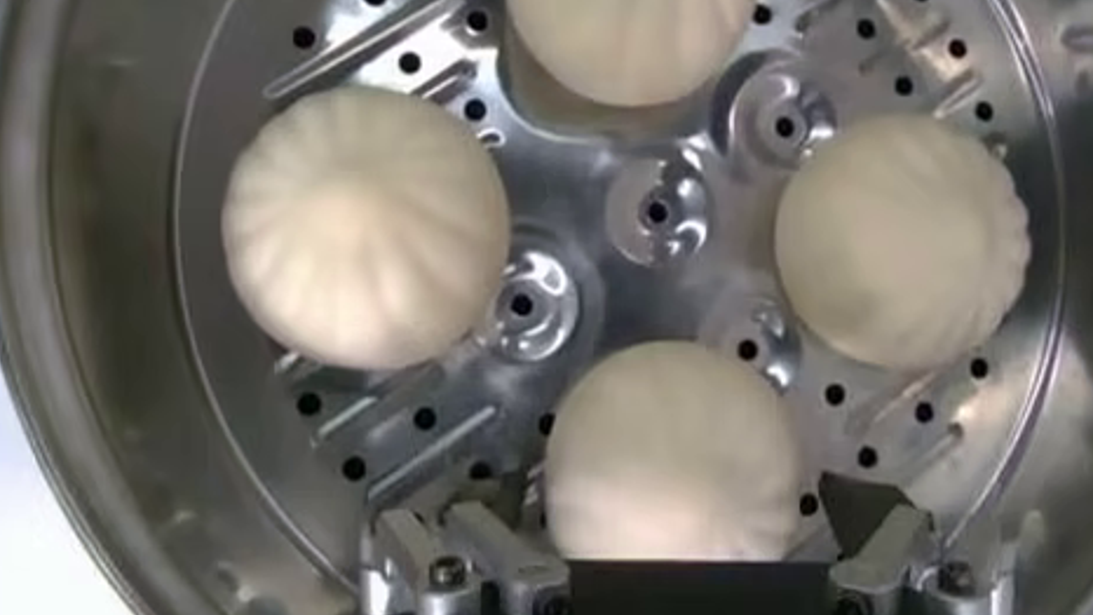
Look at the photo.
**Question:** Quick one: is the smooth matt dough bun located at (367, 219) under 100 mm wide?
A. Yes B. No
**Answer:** A. Yes

